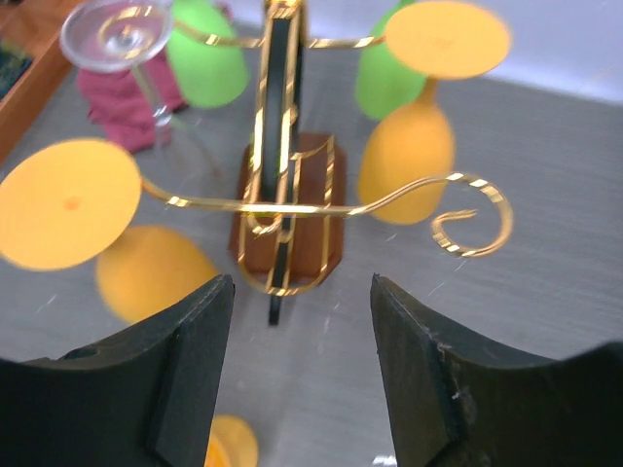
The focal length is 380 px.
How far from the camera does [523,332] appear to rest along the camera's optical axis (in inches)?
17.12

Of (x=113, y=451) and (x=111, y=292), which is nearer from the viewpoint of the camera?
(x=113, y=451)

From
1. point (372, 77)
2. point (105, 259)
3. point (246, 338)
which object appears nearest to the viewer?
point (105, 259)

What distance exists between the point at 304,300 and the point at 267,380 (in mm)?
98

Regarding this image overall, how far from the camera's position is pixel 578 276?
1.509 feet

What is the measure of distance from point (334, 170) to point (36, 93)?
439 millimetres

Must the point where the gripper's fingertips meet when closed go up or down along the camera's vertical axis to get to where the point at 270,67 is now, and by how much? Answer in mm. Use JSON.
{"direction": "up", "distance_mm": 112}

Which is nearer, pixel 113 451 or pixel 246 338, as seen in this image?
pixel 113 451

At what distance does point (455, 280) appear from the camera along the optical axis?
1.503 feet

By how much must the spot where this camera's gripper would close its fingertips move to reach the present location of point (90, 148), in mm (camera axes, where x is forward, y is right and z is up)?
(52, -113, 65)

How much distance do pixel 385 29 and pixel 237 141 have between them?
32.9 cm

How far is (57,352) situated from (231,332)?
195 mm

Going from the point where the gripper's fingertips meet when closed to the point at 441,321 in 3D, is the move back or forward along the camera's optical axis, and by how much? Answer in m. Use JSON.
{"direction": "back", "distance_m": 0.054}

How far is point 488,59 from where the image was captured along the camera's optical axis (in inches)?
8.80

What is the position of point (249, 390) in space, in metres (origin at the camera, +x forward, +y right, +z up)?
(0.411, -0.061, -0.165)

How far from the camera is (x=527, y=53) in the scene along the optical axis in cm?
56.3

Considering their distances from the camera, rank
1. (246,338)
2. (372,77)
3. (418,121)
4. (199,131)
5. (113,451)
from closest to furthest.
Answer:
(113,451), (418,121), (372,77), (246,338), (199,131)

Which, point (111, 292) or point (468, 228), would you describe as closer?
point (111, 292)

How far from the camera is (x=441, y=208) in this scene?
495 mm

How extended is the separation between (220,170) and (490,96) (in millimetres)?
412

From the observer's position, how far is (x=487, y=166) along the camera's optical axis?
0.519 meters

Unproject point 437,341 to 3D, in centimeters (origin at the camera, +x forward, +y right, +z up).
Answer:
(8.2, 2.8, -2.2)

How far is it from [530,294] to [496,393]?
0.469m

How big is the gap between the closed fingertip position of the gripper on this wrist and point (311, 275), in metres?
0.299

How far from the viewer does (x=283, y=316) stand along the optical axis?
1.450 ft

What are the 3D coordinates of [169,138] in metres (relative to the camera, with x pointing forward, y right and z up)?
(0.535, -0.191, 0.139)

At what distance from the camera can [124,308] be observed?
266mm
